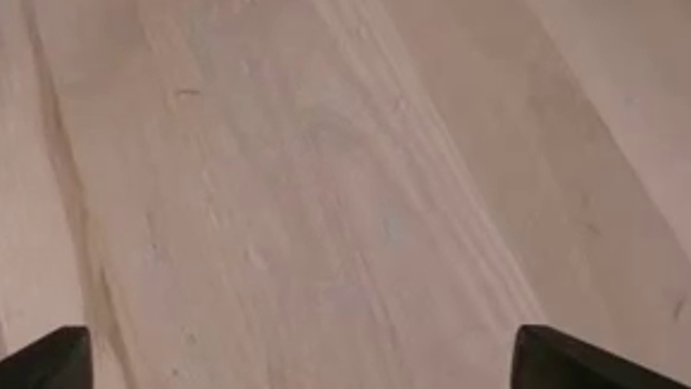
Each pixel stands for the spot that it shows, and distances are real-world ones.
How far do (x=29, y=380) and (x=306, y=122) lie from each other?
226 mm

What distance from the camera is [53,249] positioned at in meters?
0.296

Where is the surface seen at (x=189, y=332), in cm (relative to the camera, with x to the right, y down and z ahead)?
(-5.7, 5.0, 27.5)

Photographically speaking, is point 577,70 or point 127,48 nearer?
point 577,70

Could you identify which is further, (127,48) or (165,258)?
(127,48)

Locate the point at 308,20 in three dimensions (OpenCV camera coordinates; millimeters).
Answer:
(-16, -70, 318)

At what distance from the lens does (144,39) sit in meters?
0.327

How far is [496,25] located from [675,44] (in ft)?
0.198

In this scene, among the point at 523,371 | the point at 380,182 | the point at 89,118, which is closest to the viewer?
the point at 523,371

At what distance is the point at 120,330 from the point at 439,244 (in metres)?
0.120

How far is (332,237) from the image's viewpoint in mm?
282

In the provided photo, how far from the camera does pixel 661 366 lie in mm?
252

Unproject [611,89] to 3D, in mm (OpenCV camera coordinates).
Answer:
(91, -36, 288)

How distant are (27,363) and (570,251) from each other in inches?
8.40

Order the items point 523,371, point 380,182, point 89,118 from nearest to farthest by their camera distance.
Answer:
point 523,371 < point 380,182 < point 89,118

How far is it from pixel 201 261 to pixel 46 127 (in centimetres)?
9.7

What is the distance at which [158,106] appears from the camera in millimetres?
313

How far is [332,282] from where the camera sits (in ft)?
0.904

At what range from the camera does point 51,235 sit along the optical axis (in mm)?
298

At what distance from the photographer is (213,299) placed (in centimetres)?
27.9

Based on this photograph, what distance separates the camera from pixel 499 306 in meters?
0.265

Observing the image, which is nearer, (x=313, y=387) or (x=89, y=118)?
(x=313, y=387)

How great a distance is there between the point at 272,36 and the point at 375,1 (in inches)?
1.69
